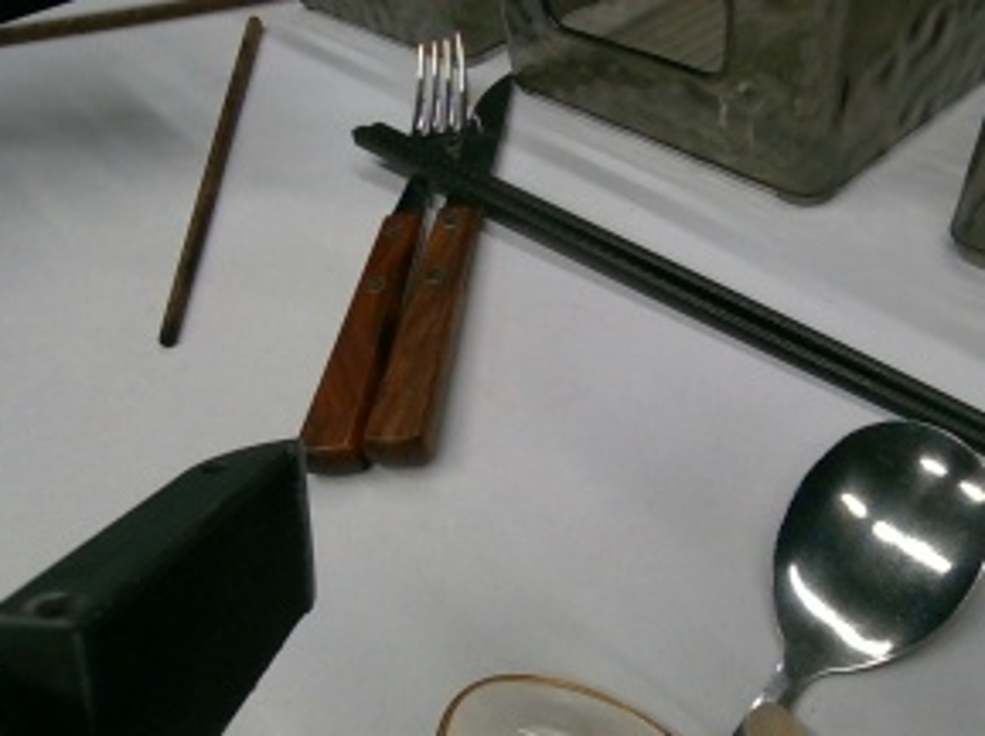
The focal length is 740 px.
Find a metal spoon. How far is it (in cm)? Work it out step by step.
Position in the image: (884, 543)
Edges: (865, 666), (902, 423)
Span in the image = √((902 − 865)² + (666 − 423)²) = 246 px
Actual span ≈ 4.6 cm
Depth = focal length × actual span / span in the image = 740 × 4.6 / 246 = 13.8 cm
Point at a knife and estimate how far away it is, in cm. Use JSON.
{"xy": [400, 434], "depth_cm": 17.0}
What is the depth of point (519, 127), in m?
0.281
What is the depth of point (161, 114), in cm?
33.3
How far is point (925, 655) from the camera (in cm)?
13.4
